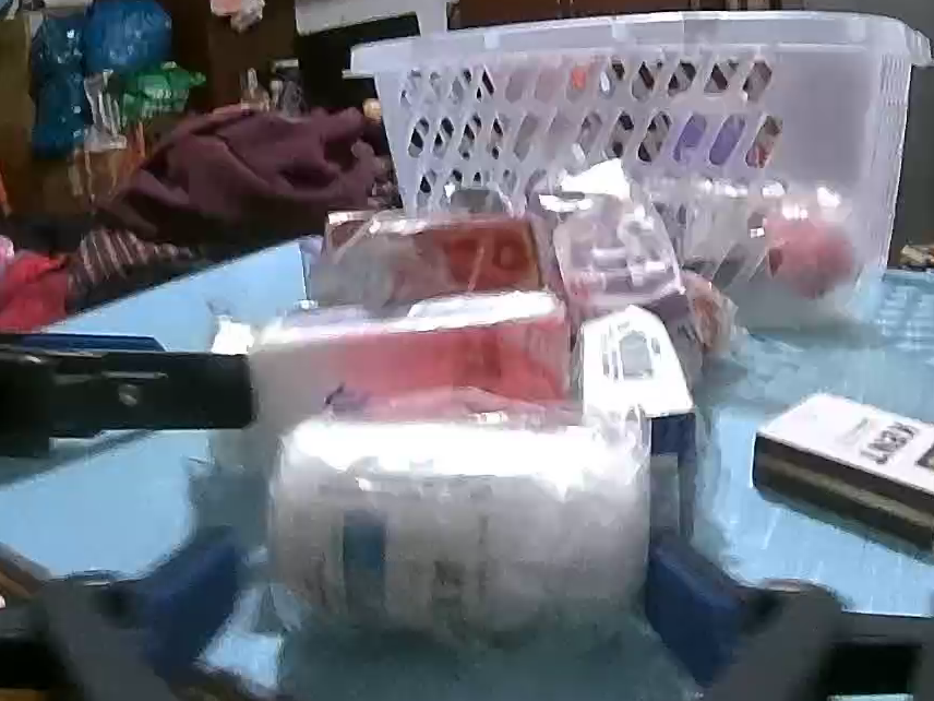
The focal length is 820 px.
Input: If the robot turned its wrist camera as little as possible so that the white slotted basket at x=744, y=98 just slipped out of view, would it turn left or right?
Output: Left
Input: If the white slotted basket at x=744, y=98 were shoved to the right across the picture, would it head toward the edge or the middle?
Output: The edge
